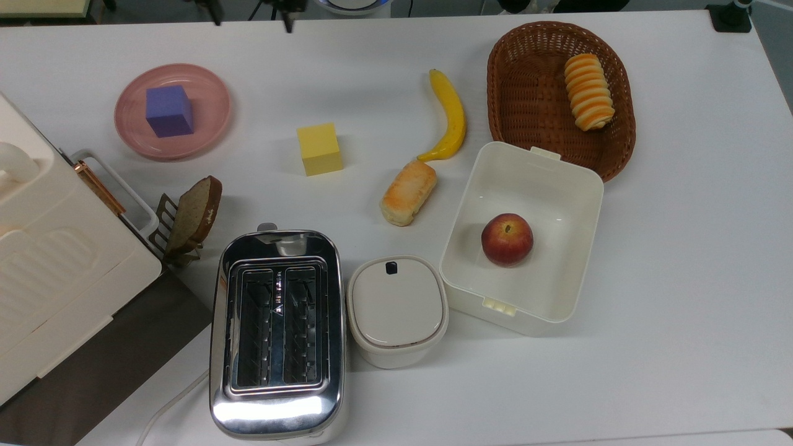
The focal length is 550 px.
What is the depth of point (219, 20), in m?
0.696
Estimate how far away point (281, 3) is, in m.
0.644
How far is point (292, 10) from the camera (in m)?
0.660
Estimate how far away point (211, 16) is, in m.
0.683
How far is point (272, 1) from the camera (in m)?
0.634
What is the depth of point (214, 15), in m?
0.683
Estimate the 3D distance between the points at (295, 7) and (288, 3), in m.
0.012
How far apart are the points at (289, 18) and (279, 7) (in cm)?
2.6
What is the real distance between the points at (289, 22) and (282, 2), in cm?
3.8
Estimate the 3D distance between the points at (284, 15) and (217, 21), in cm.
9.4
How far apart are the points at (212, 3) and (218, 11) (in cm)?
2.0
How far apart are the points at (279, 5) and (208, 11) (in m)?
0.098
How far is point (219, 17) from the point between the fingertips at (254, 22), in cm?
4.3
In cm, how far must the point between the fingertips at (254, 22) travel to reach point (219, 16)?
4.3
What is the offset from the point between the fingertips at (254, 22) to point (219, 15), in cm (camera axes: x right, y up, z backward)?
-4.2, 0.6, 0.7
